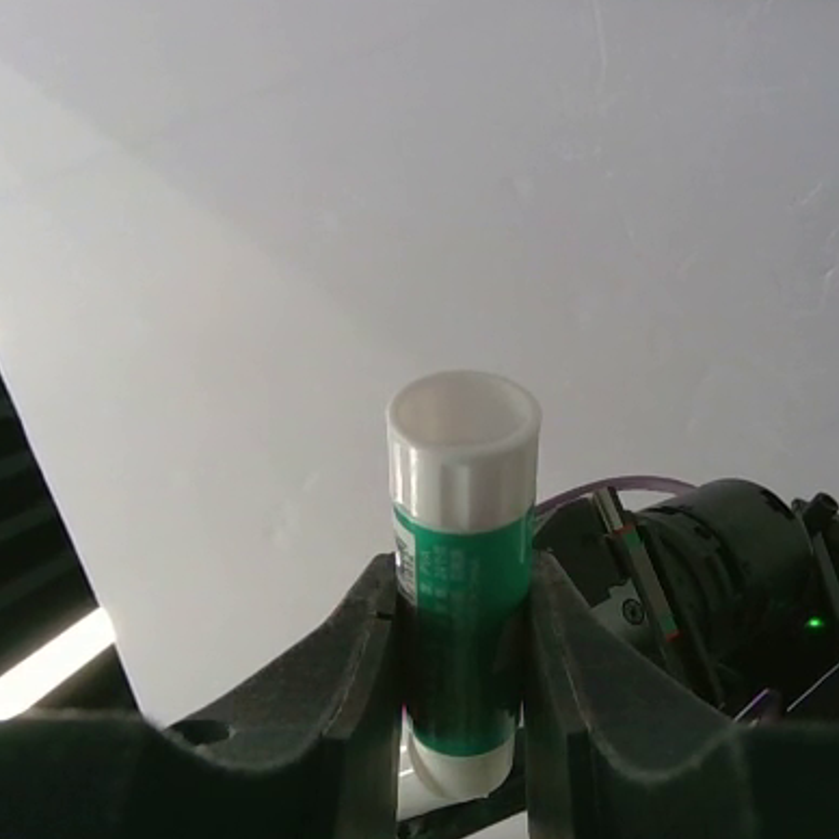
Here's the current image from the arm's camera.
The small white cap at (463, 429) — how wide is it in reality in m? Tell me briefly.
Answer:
Just about 0.018 metres.
